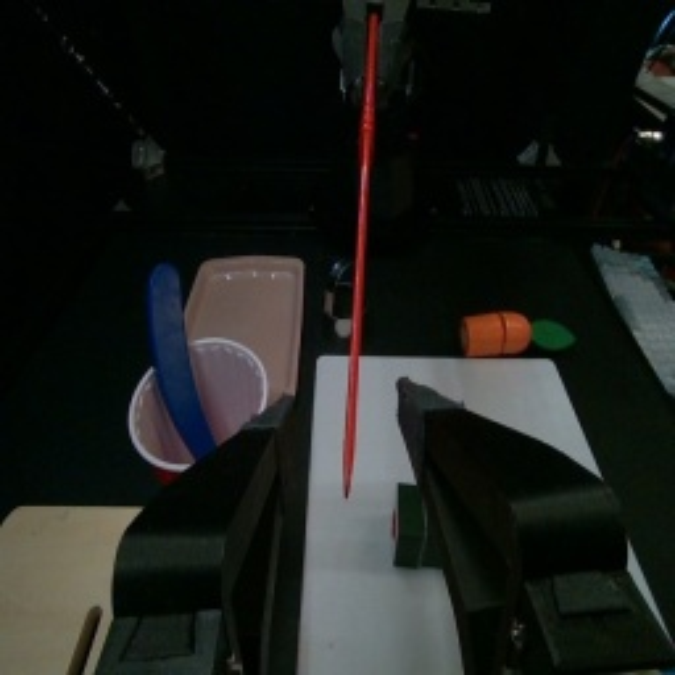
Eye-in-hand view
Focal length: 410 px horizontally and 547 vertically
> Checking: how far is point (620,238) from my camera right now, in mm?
611 mm
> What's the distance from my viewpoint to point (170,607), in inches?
2.4 in
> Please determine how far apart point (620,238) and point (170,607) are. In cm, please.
72.9 cm
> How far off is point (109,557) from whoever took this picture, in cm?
23.3 cm
